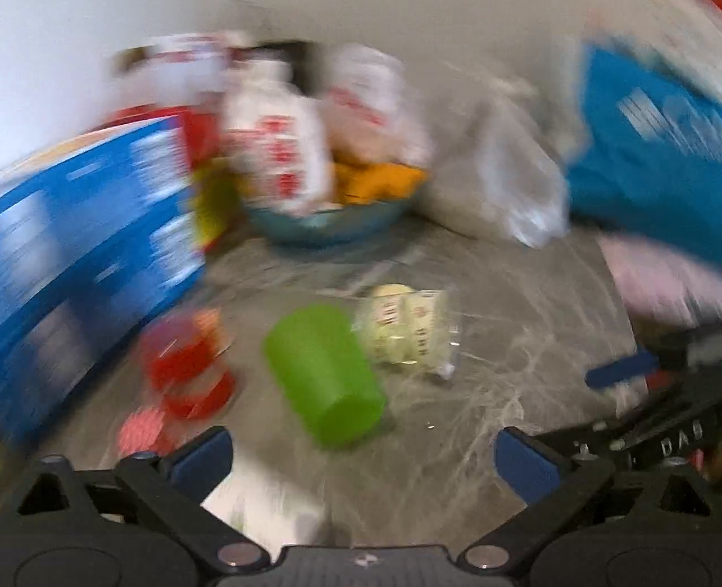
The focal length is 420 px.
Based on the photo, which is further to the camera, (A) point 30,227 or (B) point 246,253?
(B) point 246,253

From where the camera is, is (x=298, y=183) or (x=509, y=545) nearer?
(x=509, y=545)

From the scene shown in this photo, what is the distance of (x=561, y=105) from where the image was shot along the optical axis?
23.40 inches

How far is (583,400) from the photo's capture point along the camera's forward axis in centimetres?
31.3

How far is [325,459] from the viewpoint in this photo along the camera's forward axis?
0.284 metres

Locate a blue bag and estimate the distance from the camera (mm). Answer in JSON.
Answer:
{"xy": [666, 161], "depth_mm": 454}

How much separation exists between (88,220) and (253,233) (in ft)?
0.894

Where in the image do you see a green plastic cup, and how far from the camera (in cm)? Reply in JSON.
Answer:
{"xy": [326, 372], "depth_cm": 28.1}

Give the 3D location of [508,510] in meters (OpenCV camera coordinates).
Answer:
(0.099, 0.142, 0.240)

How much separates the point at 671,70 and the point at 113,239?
76.6 cm

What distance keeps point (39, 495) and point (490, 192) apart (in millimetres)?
527

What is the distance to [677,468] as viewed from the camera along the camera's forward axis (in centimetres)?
7.3

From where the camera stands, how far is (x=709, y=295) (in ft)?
1.685

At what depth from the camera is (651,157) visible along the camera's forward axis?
467mm

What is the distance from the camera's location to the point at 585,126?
539 millimetres

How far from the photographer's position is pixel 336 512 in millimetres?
248

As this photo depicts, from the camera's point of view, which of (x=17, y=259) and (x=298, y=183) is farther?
(x=298, y=183)

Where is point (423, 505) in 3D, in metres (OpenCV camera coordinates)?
(0.042, 0.139, 0.250)

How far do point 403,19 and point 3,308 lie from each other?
805 mm

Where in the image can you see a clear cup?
[413, 326]
